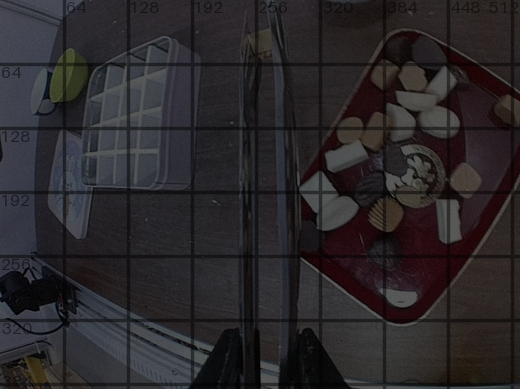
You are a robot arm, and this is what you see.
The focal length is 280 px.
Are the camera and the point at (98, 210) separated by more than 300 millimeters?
yes
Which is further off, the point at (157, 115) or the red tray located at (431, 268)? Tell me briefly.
The point at (157, 115), I'd say.
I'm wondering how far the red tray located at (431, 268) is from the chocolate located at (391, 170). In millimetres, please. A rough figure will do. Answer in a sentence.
That's roughly 97 millimeters.
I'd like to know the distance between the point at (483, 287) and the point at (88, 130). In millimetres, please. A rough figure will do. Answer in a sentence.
My estimate is 525 millimeters.
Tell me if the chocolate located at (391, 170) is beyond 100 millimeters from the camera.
yes
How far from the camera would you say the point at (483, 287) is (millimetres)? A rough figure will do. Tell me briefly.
Looks like 189 millimeters.
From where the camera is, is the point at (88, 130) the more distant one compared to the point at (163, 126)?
yes
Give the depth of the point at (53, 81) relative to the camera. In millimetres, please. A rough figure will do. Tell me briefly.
Maybe 433 millimeters.
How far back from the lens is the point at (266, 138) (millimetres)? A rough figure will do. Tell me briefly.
Maybe 281 millimeters.
